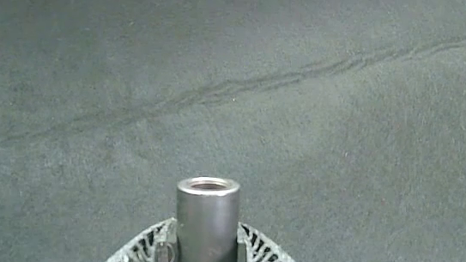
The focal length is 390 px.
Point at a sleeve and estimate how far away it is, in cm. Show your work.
Location: (207, 237)
Endpoints: (177, 241), (237, 242)
Apparent size = √((237 - 177)² + (242 - 241)²) = 60 px
Physical size ≈ 1.9 cm
Depth = focal length · physical size / apparent size = 390 · 1.9 / 60 = 12.3 cm
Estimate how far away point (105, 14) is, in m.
0.32
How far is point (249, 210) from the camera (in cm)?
26.2
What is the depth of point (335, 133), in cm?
31.1
